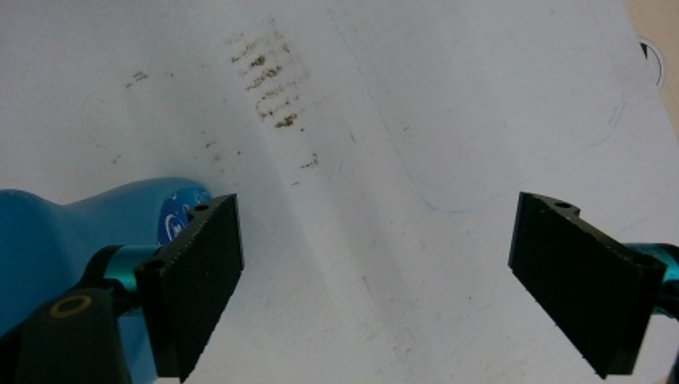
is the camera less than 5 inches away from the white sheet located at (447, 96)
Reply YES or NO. NO
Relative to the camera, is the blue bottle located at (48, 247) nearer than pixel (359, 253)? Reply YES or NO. YES
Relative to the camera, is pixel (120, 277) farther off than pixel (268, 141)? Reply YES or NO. NO
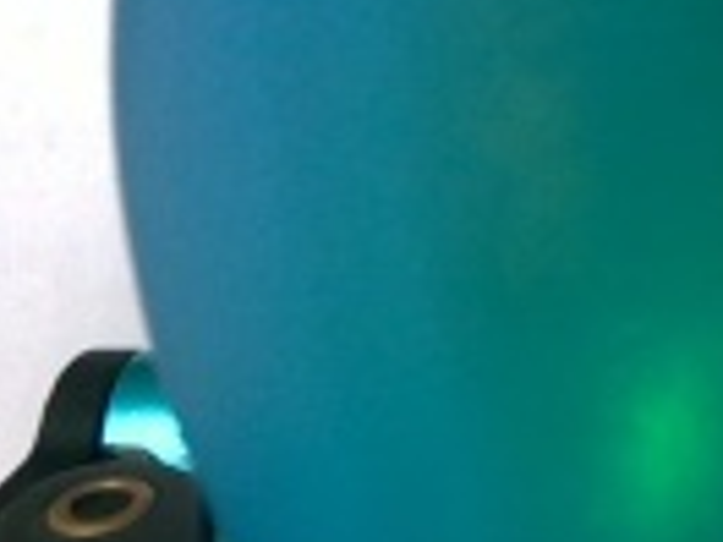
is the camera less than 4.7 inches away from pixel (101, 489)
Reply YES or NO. YES
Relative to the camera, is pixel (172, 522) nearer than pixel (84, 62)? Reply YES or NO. YES
